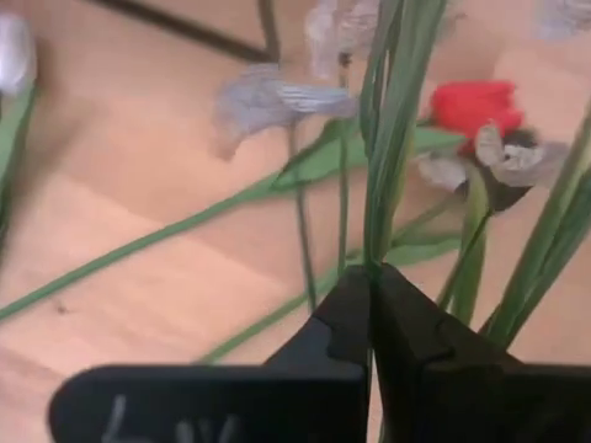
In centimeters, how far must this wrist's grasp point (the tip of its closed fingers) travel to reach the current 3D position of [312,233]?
11.3

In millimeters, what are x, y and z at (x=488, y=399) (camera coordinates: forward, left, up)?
(41, -20, -19)

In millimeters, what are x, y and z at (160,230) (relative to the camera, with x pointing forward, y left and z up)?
(227, 74, -5)

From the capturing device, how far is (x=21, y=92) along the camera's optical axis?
22.6 cm

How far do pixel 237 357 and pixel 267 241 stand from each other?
0.208 feet

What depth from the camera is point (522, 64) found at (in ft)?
0.732

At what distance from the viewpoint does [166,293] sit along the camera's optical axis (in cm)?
22.3

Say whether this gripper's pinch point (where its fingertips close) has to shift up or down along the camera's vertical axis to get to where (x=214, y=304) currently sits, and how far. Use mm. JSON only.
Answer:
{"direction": "down", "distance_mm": 27}

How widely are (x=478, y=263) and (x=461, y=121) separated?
0.250 feet

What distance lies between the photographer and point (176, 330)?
220mm

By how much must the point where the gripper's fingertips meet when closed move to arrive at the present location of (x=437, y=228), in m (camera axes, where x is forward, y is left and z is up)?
(0.103, -0.058, 0.014)

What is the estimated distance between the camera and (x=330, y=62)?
0.227 meters

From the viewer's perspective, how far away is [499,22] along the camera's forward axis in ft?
0.746

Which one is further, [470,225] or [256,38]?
[256,38]

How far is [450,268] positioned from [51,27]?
269 millimetres

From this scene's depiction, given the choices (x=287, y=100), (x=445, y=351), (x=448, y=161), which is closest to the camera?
(x=445, y=351)

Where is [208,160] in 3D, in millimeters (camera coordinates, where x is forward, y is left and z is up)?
(229, 48, 34)

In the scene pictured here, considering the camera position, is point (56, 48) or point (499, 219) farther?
point (56, 48)

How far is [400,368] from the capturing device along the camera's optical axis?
7.1 cm

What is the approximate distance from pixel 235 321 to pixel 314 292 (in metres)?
0.045

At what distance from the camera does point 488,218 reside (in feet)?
0.698

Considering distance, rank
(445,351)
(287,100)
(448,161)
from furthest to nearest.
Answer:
(287,100) → (448,161) → (445,351)

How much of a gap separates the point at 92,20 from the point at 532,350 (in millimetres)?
313

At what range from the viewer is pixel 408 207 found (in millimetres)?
215

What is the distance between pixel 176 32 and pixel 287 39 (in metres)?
0.066

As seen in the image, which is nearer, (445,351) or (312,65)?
(445,351)

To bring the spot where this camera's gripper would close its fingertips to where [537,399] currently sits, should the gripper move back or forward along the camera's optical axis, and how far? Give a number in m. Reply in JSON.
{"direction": "back", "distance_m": 0.075}
